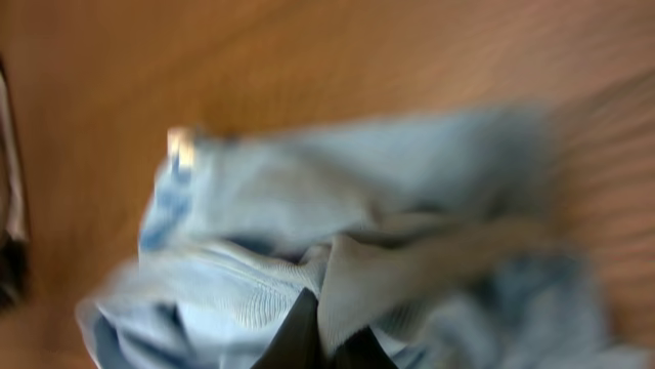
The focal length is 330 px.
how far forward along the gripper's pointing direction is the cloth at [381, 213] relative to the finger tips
6.5 cm ahead.
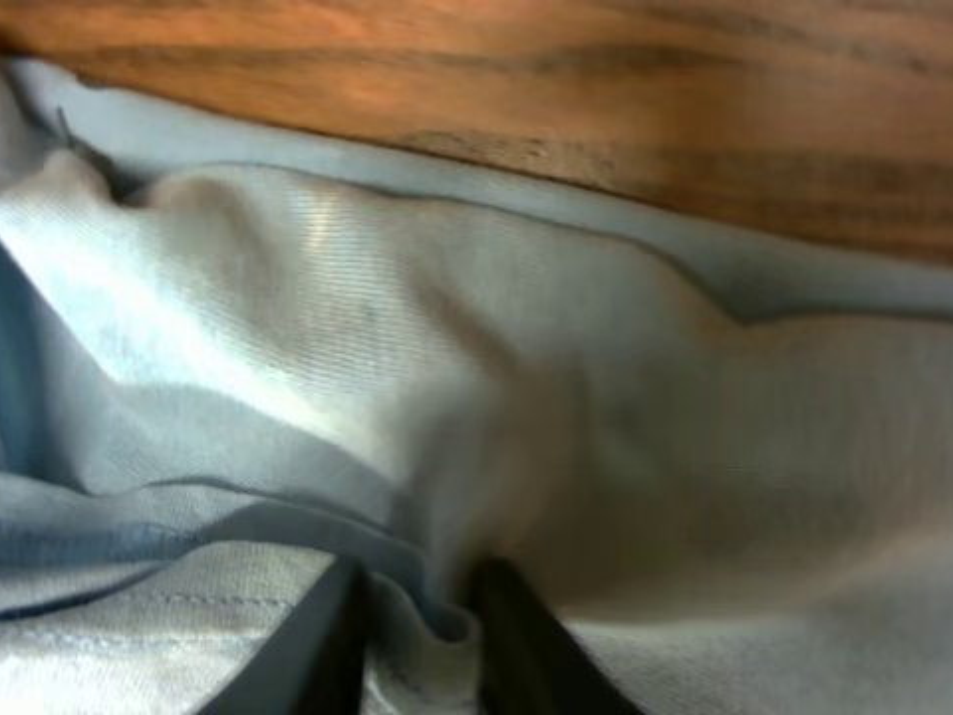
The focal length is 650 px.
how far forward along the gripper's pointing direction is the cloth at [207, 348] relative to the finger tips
2.2 cm ahead.
